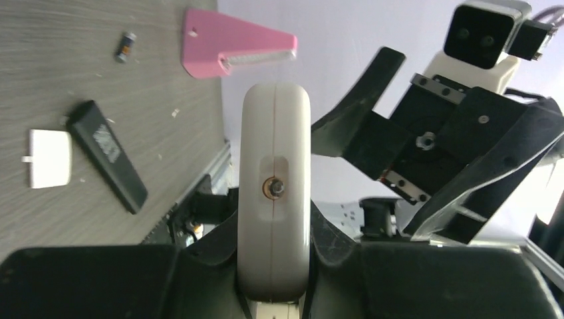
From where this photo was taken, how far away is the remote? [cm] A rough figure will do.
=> 7 centimeters.
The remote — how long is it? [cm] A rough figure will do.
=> 6 centimeters.
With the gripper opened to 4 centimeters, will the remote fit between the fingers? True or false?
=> True.
